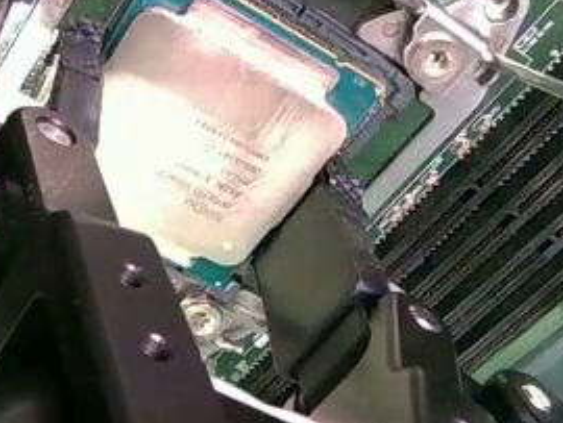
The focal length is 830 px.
depth reading for the spot at pixel (361,88):
148 mm.
viewer distance to the spot at pixel (368,421):
105 mm.
deeper object, the spot at pixel (332,367) vs the spot at pixel (253,413):
The spot at pixel (332,367).
the spot at pixel (234,103) distance to camera:
140 mm.
farther one between the spot at pixel (199,7) and the spot at pixel (493,361):
The spot at pixel (493,361).
the spot at pixel (368,421) ↔ the spot at pixel (332,367) distance:
21 mm.
